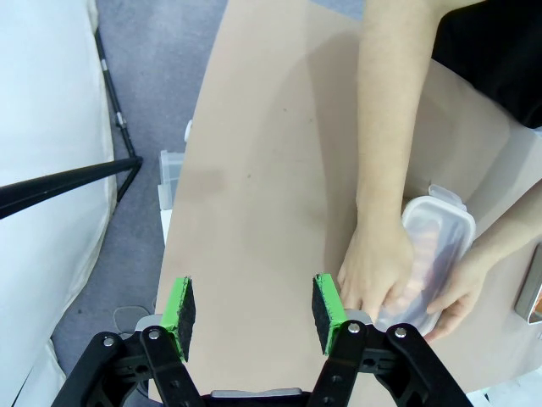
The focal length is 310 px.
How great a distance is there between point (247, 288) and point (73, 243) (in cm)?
98.3

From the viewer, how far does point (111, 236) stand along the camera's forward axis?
134.9 cm

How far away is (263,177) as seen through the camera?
1.167 ft

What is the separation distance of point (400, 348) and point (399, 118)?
224mm

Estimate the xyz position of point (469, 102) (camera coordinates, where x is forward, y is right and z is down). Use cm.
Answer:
(38.1, 31.7, -16.7)

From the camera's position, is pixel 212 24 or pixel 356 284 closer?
pixel 356 284

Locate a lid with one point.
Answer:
[441, 241]

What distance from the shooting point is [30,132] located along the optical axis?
2.288ft

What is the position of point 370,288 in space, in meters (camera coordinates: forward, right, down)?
(0.306, 0.113, 0.083)

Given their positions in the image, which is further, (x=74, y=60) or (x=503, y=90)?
(x=74, y=60)

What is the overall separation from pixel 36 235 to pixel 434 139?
1028 millimetres

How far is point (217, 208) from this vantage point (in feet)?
1.162

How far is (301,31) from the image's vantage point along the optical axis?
331 mm

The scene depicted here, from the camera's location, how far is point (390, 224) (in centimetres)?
28.8

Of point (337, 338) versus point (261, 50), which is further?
point (261, 50)

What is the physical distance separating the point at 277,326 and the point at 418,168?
28.9 cm

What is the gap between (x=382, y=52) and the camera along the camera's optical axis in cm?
23.9

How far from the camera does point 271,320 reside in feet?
1.283
